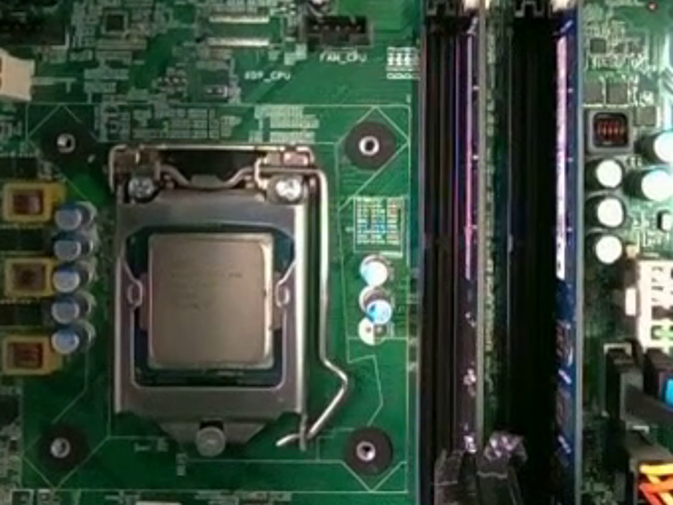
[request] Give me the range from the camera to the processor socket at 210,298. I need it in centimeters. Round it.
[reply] Around 19 centimeters.
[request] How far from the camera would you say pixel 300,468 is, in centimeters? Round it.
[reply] Around 20 centimeters.
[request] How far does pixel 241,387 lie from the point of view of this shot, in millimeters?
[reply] Around 195 millimeters.
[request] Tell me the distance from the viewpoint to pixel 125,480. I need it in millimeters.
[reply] Around 205 millimeters.
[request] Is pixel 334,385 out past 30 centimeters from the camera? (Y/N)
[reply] N.
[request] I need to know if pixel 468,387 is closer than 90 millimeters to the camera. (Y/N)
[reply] N.
